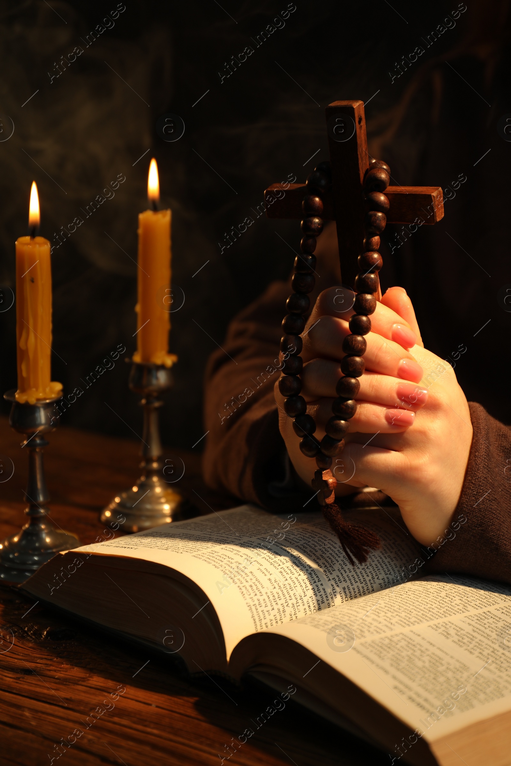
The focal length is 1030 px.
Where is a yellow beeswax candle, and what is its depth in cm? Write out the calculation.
Pixel: (33, 313)
Endpoints: (33, 183), (34, 402)
Apparent size = √((34 - 33)² + (402 - 183)²) = 219 px
Real size ≈ 11.8 cm
Depth = focal length · real size / apparent size = 1030 · 11.8 / 219 = 55.5 cm
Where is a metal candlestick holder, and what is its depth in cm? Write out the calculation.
Pixel: (152, 481)
Endpoints: (142, 529), (153, 364)
Apparent size = √((153 - 142)² + (529 - 364)²) = 165 px
Real size ≈ 10.2 cm
Depth = focal length · real size / apparent size = 1030 · 10.2 / 165 = 63.7 cm
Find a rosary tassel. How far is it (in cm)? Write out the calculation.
Pixel: (339, 525)
Endpoints: (314, 473), (366, 560)
Apparent size = √((366 - 314)² + (560 - 473)²) = 101 px
Real size ≈ 5.0 cm
Depth = focal length · real size / apparent size = 1030 · 5.0 / 101 = 51.0 cm
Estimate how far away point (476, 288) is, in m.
0.716
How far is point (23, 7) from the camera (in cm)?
90.4
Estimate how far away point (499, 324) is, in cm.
70.6
